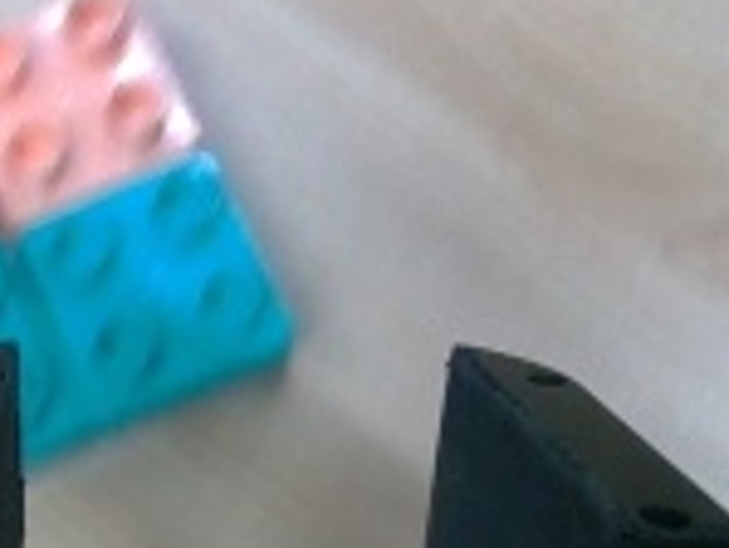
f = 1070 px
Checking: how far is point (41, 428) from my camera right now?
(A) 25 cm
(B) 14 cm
B
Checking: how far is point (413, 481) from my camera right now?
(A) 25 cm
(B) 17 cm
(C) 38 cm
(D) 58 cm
B
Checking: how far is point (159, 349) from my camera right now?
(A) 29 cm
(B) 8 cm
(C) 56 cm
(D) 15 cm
D
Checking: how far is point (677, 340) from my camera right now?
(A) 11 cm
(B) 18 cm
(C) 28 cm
B
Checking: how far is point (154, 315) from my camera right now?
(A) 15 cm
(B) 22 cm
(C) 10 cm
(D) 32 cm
A
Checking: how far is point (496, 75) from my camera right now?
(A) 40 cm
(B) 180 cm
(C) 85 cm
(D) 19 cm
D
